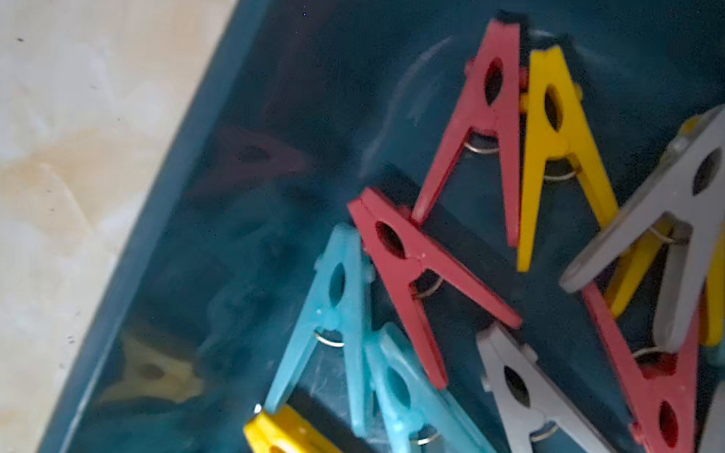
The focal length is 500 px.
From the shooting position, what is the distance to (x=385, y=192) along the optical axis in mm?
150

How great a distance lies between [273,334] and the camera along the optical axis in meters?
0.154

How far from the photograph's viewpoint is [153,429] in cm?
13.1

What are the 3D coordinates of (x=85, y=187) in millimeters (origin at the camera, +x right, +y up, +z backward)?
(-89, 12, -178)

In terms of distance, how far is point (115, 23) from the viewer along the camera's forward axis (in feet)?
0.580

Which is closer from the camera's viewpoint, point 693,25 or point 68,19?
point 693,25

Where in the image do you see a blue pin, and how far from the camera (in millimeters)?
[402,395], 141 millimeters

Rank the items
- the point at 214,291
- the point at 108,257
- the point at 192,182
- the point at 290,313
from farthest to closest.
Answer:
the point at 108,257
the point at 290,313
the point at 214,291
the point at 192,182

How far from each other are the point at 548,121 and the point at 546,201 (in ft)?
0.070

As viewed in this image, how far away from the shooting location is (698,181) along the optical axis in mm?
118

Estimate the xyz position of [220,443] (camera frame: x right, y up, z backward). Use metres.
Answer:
(-0.042, -0.062, -0.159)

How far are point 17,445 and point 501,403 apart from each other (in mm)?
163

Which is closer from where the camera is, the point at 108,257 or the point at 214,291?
the point at 214,291

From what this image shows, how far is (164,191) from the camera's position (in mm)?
104

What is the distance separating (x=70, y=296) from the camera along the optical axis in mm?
179

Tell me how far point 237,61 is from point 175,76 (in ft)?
0.266

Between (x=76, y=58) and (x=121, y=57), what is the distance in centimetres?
1.6

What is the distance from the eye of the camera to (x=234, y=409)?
15.7 centimetres
